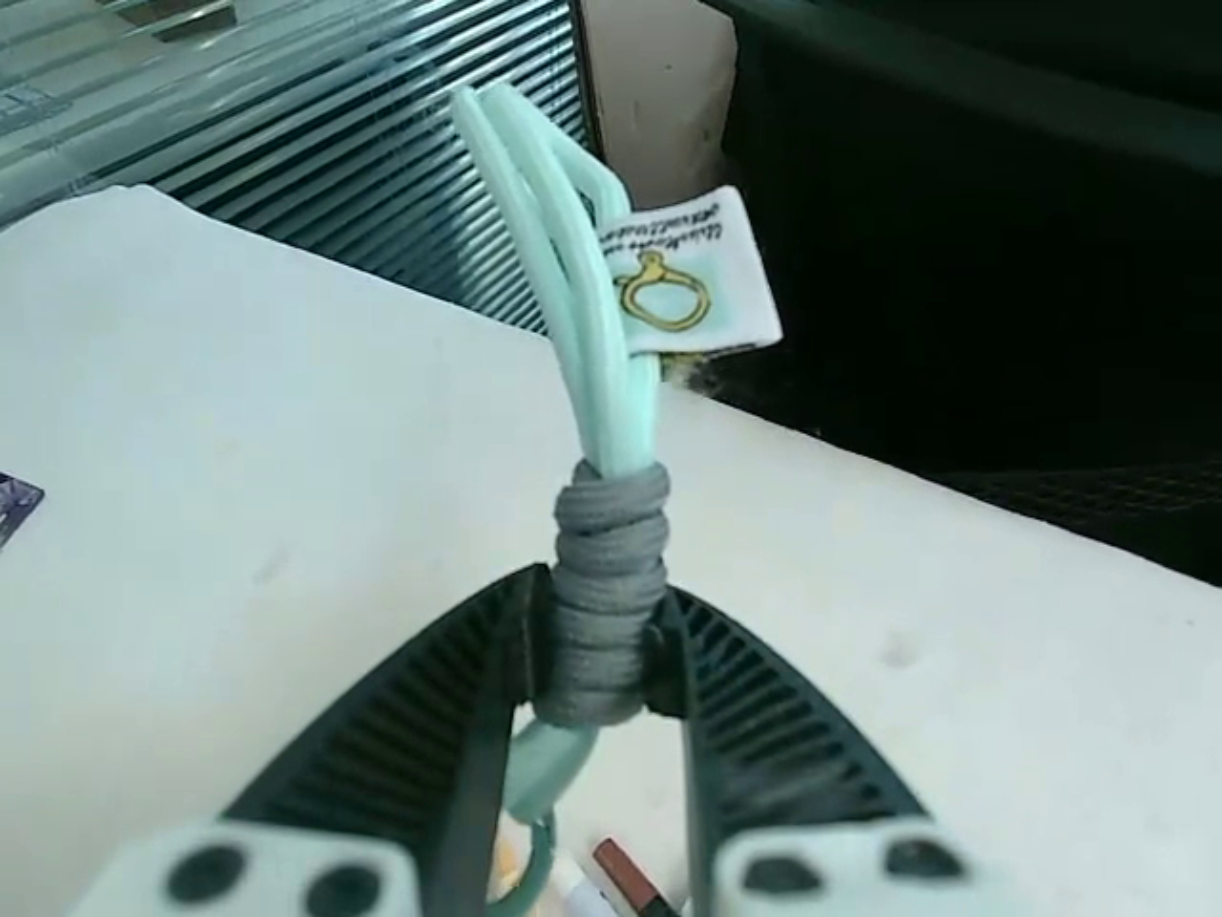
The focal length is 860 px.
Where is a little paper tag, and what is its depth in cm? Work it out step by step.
Location: (684, 266)
Endpoints: (619, 300), (761, 261)
Apparent size = sqrt((761 - 619)**2 + (300 - 261)**2) = 147 px
Physical size ~ 2.2 cm
Depth = focal length * physical size / apparent size = 860 * 2.2 / 147 = 12.9 cm
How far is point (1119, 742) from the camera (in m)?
0.329
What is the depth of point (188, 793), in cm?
31.2
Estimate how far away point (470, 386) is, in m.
0.454
